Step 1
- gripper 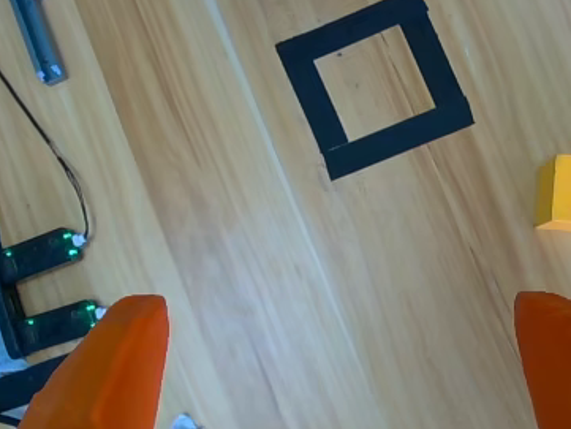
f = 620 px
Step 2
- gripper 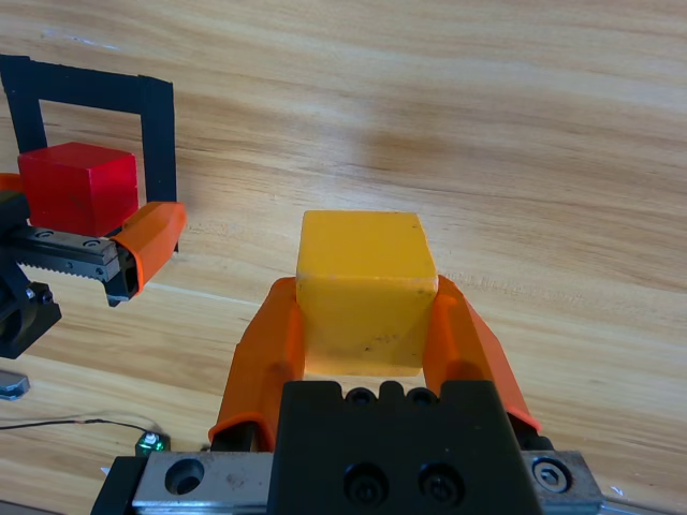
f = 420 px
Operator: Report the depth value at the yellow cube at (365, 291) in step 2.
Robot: 4.9 in
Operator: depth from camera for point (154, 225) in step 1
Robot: 16.9 in
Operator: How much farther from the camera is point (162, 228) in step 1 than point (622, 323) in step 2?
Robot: 7.0 in
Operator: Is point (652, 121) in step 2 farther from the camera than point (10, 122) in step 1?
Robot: No
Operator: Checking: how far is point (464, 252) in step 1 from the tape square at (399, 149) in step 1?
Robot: 3.2 in
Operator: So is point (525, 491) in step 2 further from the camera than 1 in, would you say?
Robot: Yes
